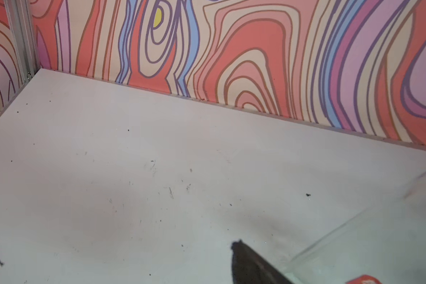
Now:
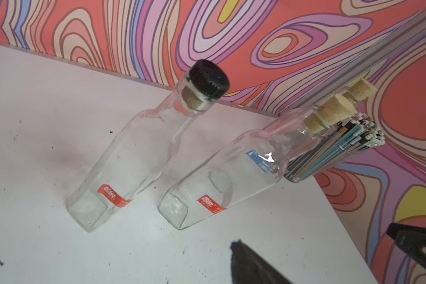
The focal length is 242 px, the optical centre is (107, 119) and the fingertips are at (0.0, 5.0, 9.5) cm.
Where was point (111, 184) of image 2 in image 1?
[380, 279]
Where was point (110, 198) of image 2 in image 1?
out of view
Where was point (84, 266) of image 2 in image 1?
out of view
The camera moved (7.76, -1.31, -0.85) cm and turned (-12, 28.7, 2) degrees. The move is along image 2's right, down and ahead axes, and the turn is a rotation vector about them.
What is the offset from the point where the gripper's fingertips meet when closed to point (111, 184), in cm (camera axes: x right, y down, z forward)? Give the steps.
Same point in image 1: (380, 279)
Lens distortion: small
Without the rotation = (380, 279) rotated by (12, -28.7, -2) degrees = (186, 176)
Shift in x = 186 - 111 = 75 px
Pixels from centre = 186 - 107 = 79 px
Depth = (focal length * move right - pixels from centre * move ahead) / shift = (242 * 7.76 - 79 * (-0.85)) / 75 = (1877.92 - (-67.15)) / 75 = 1945.07 / 75 = 25.9 cm
Right of the camera ~ 0.5 cm
Down from the camera ~ 6.6 cm
Offset = (right, down, depth) - fingertips = (0.5, 6.6, 25.9) - (0.0, 5.0, 9.5) = (0.5, 1.6, 16.4) cm
Would closing now pinch that exact spot? no
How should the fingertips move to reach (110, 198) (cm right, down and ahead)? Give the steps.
Same point in image 1: out of view, so can't triangulate
Estimated depth ~ 26.2 cm
Right of the camera ~ 0.3 cm
Down from the camera ~ 8.0 cm
Offset = (right, down, depth) - fingertips = (0.3, 8.0, 26.2) - (0.0, 5.0, 9.5) = (0.3, 3.0, 16.7) cm
Would closing now pinch that exact spot? no
